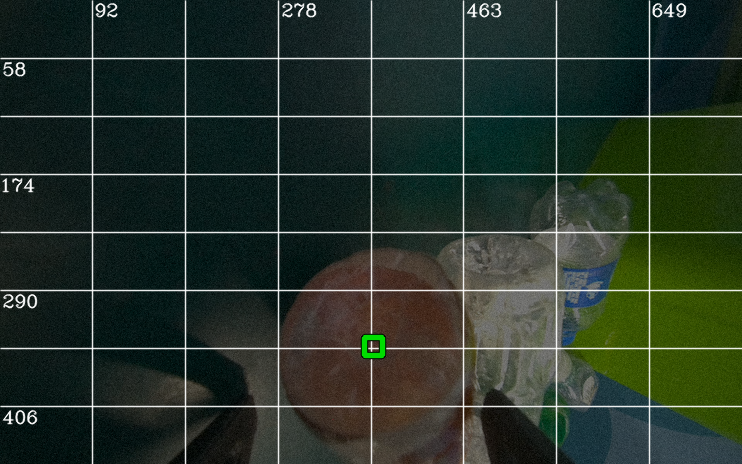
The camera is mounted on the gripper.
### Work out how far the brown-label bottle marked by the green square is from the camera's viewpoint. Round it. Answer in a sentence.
It's 3 inches away.

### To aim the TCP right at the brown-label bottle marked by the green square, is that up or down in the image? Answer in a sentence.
Move the hand up.

